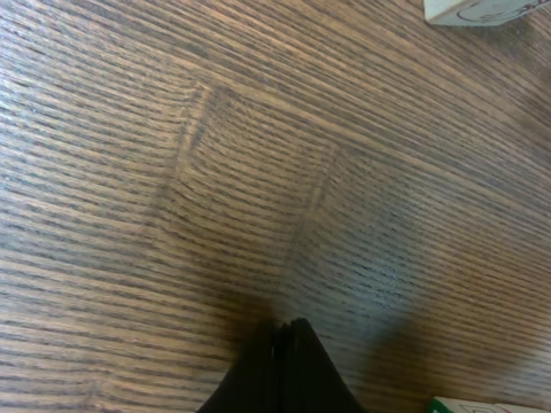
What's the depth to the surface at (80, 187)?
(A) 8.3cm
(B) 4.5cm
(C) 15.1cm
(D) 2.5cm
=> A
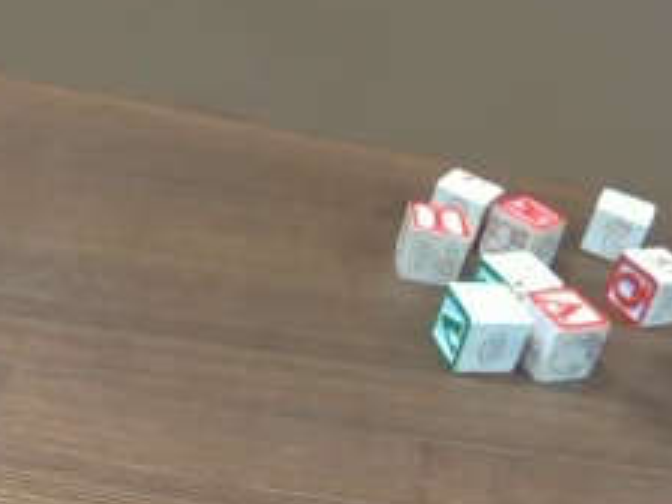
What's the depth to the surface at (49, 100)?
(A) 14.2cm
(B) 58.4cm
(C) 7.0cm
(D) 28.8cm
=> B
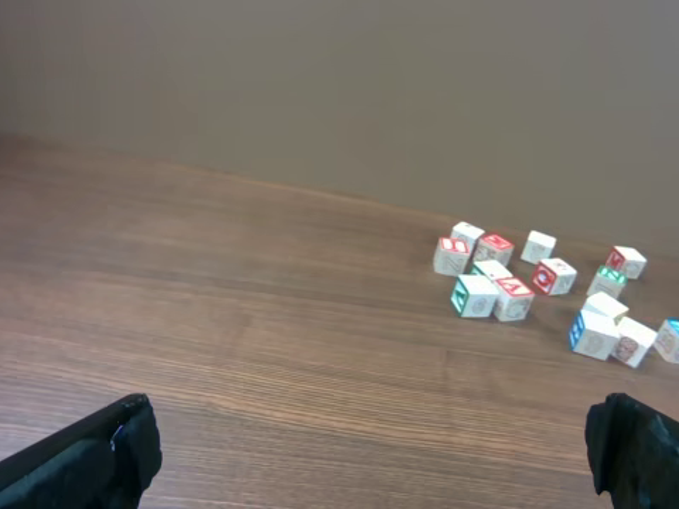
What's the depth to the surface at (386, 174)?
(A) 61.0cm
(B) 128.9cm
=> A
